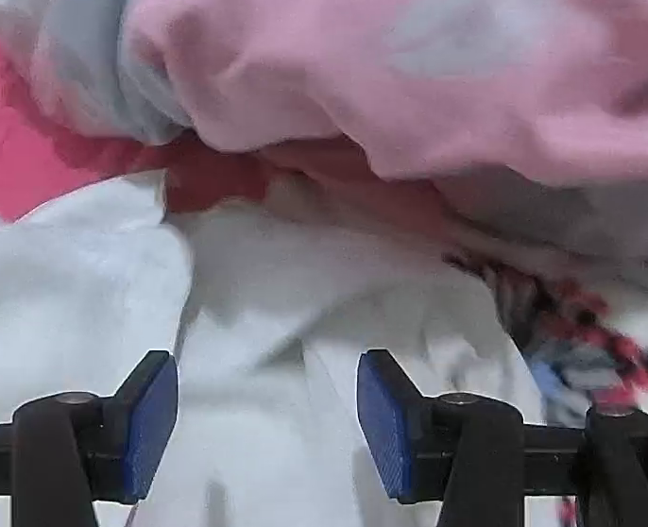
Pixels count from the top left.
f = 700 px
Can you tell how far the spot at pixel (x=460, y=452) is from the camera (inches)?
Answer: 3.3 inches, roughly.
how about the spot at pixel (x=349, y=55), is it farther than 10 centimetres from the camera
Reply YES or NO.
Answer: YES.
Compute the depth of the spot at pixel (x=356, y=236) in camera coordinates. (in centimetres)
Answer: Around 28.1 centimetres.
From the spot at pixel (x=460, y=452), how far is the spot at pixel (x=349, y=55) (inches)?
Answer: Looks like 4.8 inches.
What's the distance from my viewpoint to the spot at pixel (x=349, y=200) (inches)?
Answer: Estimated at 11.6 inches.
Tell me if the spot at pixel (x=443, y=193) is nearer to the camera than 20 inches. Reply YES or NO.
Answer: YES.
